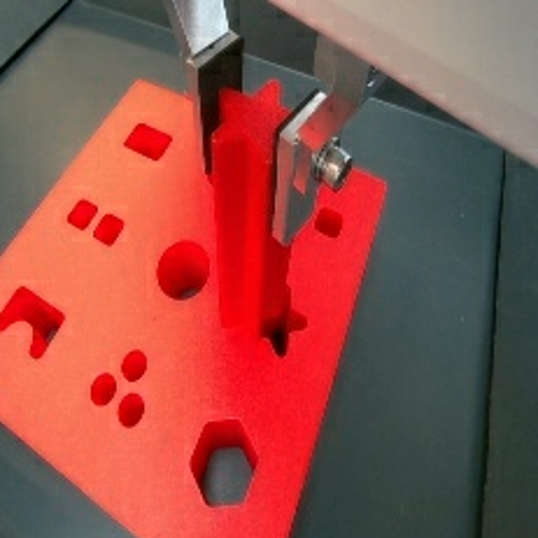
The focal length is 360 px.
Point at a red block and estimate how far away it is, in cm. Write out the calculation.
Location: (98, 338)
Edge pixels: (2, 254), (326, 391)
Apparent size = sqrt((326 - 2)^2 + (391 - 254)^2) = 352 px
Real size ≈ 22.5 cm
Distance = focal length * real size / apparent size = 360 * 22.5 / 352 = 23.0 cm
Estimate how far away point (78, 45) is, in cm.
43.8
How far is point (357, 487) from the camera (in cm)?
22.8
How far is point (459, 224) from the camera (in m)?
0.310
